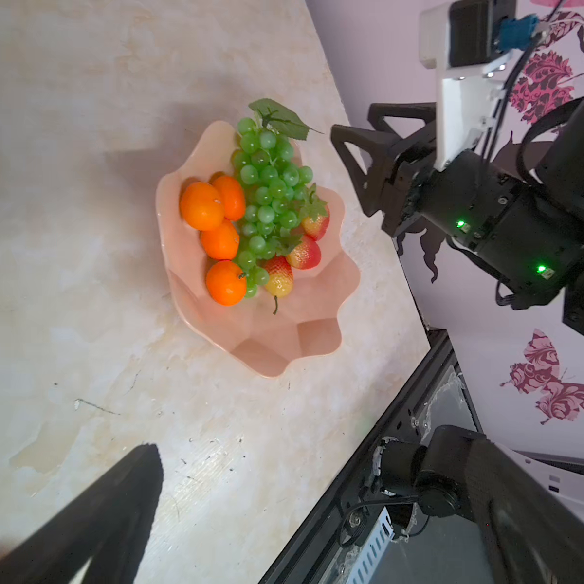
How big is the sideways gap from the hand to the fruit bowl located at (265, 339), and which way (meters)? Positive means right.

-0.047

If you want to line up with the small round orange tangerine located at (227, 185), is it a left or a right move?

left

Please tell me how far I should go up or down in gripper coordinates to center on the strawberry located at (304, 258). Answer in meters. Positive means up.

-0.064

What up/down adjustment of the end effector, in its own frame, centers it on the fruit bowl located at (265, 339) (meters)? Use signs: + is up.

-0.123

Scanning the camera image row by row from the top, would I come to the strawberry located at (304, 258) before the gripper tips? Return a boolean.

True

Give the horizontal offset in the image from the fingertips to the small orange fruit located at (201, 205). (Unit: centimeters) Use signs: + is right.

-9.8

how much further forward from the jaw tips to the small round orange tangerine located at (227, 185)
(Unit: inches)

10.7

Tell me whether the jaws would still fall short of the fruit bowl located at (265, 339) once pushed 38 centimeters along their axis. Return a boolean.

False

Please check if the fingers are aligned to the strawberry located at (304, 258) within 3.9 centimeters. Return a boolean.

False

